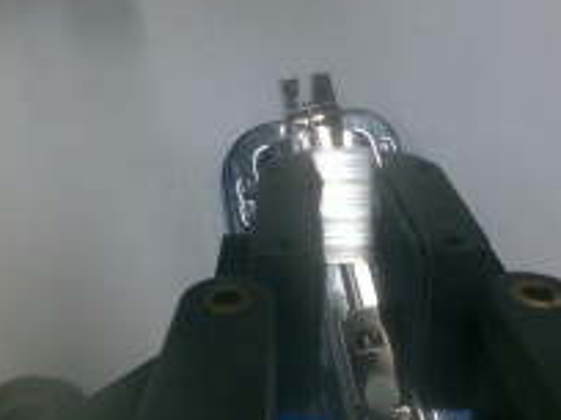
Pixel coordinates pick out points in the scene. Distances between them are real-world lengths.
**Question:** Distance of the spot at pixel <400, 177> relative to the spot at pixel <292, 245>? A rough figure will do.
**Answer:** 25 millimetres

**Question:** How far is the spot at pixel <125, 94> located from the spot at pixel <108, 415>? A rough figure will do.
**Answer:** 169 millimetres

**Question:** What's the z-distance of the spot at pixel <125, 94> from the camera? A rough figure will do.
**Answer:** 217 millimetres

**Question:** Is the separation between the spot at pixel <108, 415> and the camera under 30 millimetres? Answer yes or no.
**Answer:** No

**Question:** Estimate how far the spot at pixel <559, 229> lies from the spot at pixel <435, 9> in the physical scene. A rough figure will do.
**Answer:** 99 millimetres

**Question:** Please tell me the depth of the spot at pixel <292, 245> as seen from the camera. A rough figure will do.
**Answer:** 79 millimetres

